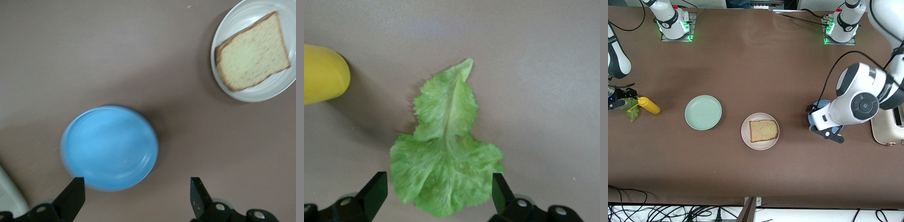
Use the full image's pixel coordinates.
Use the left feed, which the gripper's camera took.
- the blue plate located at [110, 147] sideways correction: left by 7.7 centimeters
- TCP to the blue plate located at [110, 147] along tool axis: 23.2 centimeters
